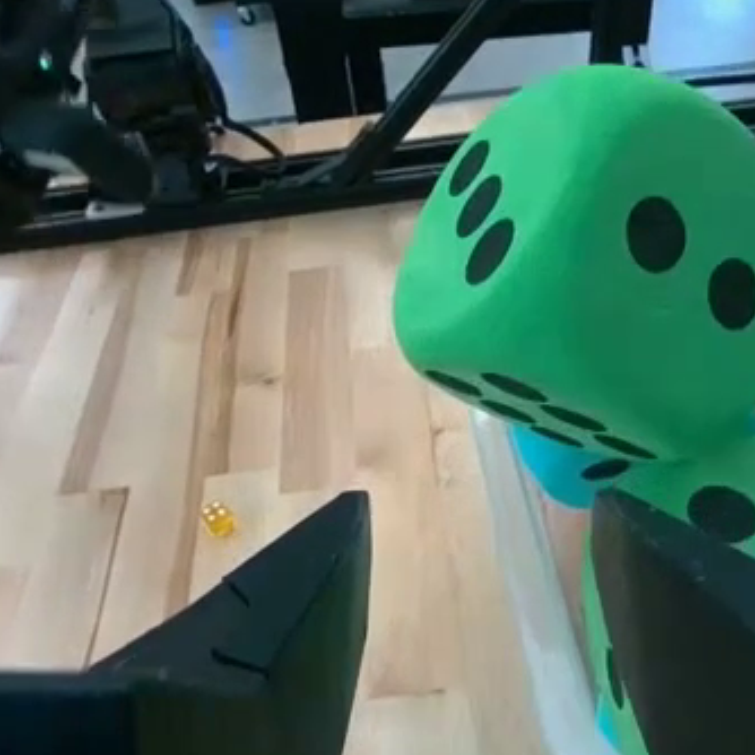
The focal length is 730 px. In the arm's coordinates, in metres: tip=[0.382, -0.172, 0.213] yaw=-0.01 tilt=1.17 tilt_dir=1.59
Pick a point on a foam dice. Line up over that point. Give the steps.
Foam dice: pixel (597, 292)
Going straight down, the gripper lands: below the picture
Error right in the picture ≈ 0.027 m
Error up in the picture ≈ 0.060 m
Picture right, in the arm's axes = (cos(yaw), sin(yaw)) = (cos(-0.01), sin(-0.01)) = (1.000, -0.010)
Picture up, in the arm's axes = (-sin(yaw), cos(yaw)) = (0.010, 1.000)
Move = error right × picture right + error up × picture up = 0.027 × (1.000, -0.010) + 0.060 × (0.010, 1.000) = (0.028, 0.060) m
Target = tip + move = (0.382, -0.172) + (0.028, 0.060) = (0.410, -0.112) m
Distance to move = √(0.028² + 0.060²) = 0.066 m
Lined up already (within 0.02 m)? 0.066 ≥ 0.02, so no
